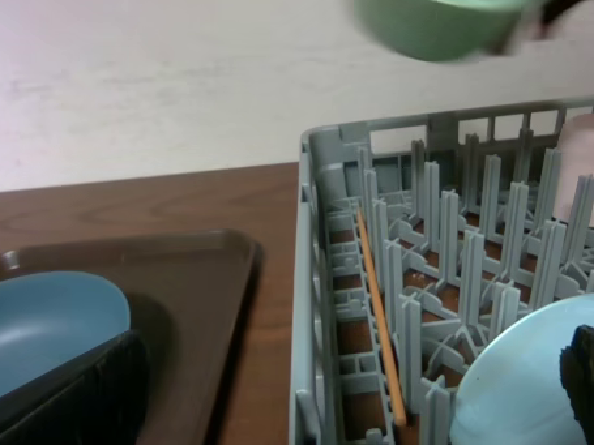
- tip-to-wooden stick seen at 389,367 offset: Right 3 centimeters, down 14 centimeters, forward 14 centimeters
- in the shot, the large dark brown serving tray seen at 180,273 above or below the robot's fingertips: Above
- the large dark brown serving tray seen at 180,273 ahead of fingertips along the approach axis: 29 centimeters
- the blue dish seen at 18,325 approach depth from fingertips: 20 centimeters
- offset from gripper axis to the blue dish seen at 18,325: Left 27 centimeters, down 15 centimeters
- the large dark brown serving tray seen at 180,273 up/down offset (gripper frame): Down 16 centimeters
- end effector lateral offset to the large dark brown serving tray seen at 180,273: Left 17 centimeters
